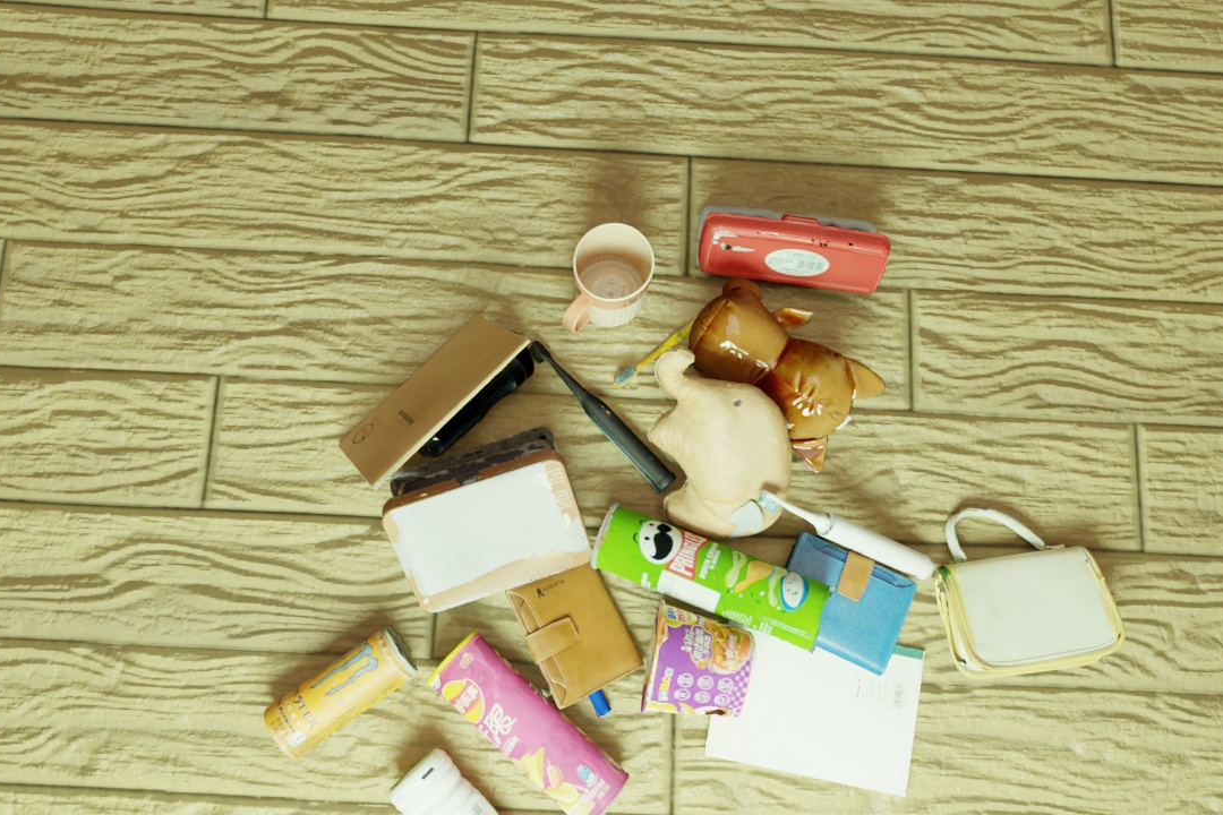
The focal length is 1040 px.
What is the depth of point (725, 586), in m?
1.001
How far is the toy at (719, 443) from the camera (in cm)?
103.4
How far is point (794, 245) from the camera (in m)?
1.091
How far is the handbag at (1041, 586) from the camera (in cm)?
108.0
